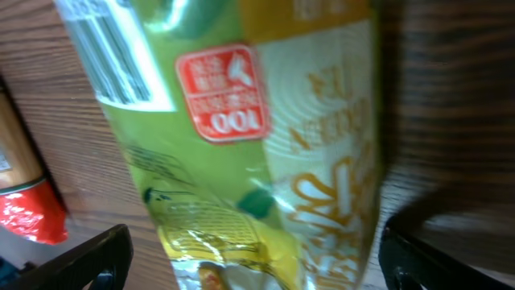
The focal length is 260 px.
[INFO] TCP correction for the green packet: 0.005 m left / 0.061 m up.
